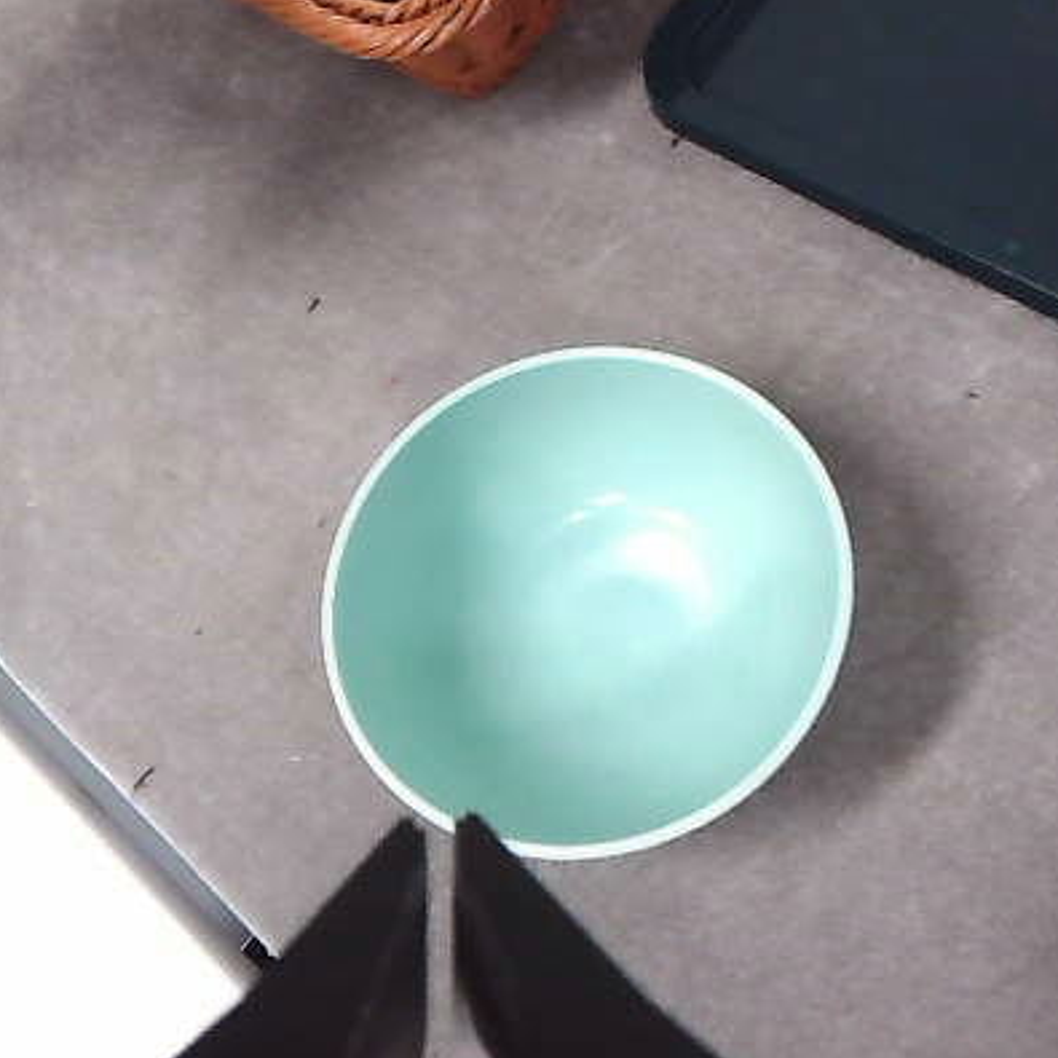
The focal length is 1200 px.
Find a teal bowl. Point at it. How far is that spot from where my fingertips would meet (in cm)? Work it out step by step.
Where the fingertips would meet: at (443, 857), depth ≈ 12.3 cm
Teal bowl: at (587, 585), depth ≈ 32.6 cm
Ahead = object depth - fingertip depth = 32.6 - 12.3 = 20.3 cm
Right of the fingertips ≈ 4.1 cm
Down from the fingertips ≈ -2.5 cm
Straight-line distance = √(ahead² + right² + down²) = √(20.3² + 4.1² + (-2.5)²) = 20.9 cm
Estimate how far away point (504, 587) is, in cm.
32.7
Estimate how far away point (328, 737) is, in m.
0.341
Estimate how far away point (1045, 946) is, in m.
0.264
